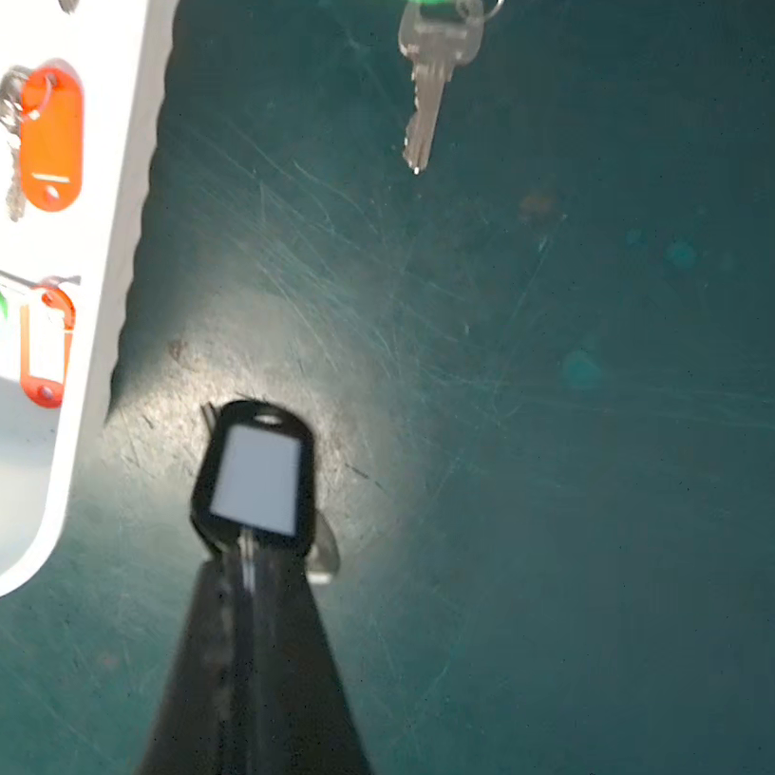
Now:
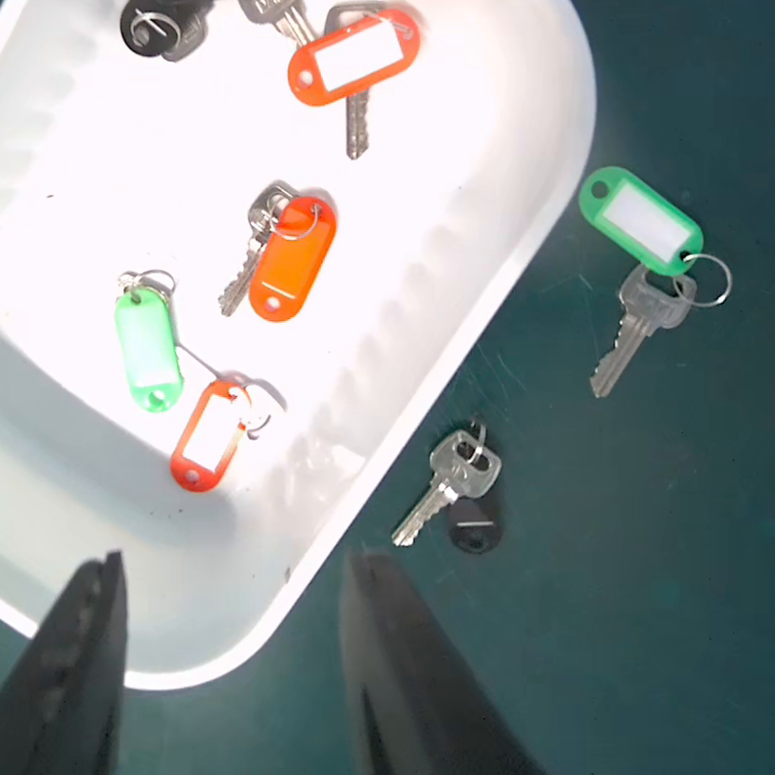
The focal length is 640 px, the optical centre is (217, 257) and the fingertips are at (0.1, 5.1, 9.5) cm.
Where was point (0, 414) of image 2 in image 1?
out of view
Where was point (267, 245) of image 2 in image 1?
[22, 136]
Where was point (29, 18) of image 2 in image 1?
out of view
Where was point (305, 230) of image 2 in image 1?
[44, 106]
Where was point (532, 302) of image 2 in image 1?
[312, 92]
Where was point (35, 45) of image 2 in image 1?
out of view
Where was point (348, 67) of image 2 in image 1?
out of view
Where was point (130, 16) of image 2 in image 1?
out of view
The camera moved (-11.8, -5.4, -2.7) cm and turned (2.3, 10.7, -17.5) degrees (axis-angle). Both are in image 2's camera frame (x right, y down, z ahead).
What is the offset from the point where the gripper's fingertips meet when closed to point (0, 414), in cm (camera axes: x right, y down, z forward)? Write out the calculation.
Same point in image 1: out of view, so can't triangulate
Depth by eye: about 26.1 cm
Right of the camera: about -8.9 cm
Down from the camera: about 6.0 cm
From the fingertips = (right, down, depth) - fingertips = (-8.9, 6.0, 26.1) - (0.1, 5.1, 9.5) = (-9.0, 0.9, 16.6) cm
Between the fingers? no
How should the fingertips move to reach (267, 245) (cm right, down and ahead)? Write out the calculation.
Same point in image 1: (22, 136)
Lens distortion: small
Without the rotation = (22, 136) rotated by (-2.3, -10.7, 17.5) degrees = (-68, 79)
Shift in x = -68 - 267 = -335 px
Pixels from centre = -68 - 217 = -285 px
Depth = (focal length * move right - pixels from centre * move ahead) / shift = (640 * (-11.8) - (-285) * (-2.7)) / (-335) = (-7552 - 769.5) / (-335) = -8321.5 / (-335) = 24.8 cm
Right of the camera = (x - centre x) * depth / focal length = (267 - 217) * 24.8 / 640 = 1.9 cm
Down from the camera = (y - centre y) * depth / focal length = (245 - 257) * 24.8 / 640 = -0.5 cm
From the fingertips = (right, down, depth) - fingertips = (1.9, -0.5, 24.8) - (0.1, 5.1, 9.5) = (1.8, -5.6, 15.3) cm
Between the fingers? no
